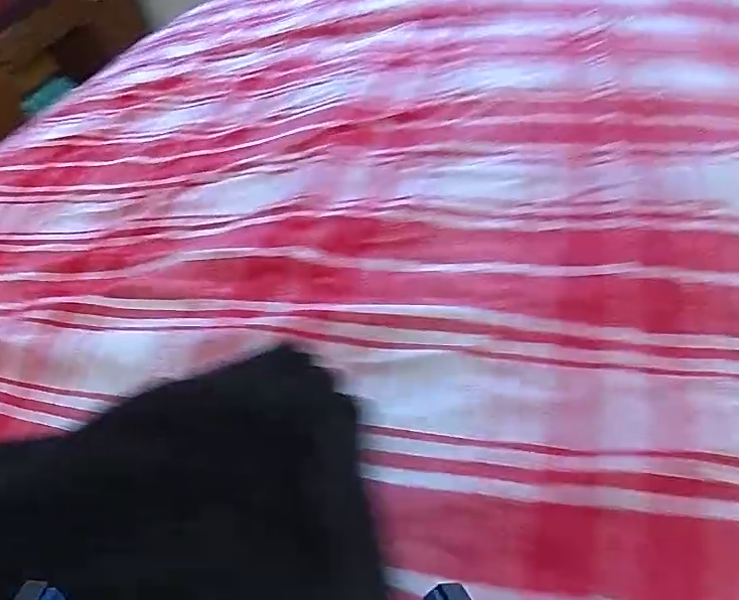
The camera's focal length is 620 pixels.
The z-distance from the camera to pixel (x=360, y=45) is 0.624 m.
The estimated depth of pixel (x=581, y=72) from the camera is 0.465 m.
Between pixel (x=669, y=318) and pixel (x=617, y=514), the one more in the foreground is pixel (x=617, y=514).
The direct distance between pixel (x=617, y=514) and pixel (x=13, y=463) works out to 0.229 m.
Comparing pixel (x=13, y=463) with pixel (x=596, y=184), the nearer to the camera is pixel (x=13, y=463).
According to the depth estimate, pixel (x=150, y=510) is 0.187 m from the camera.
